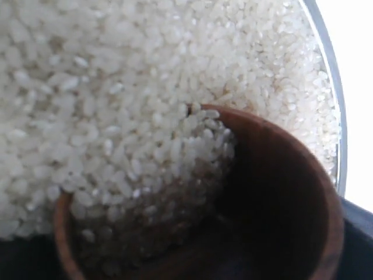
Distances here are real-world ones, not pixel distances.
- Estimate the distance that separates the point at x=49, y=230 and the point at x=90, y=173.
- About 18mm.
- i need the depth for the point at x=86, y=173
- It's 83mm away.
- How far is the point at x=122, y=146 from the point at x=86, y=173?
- That's roughly 13mm.
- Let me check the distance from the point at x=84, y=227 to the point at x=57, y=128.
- About 29mm, straight-line.
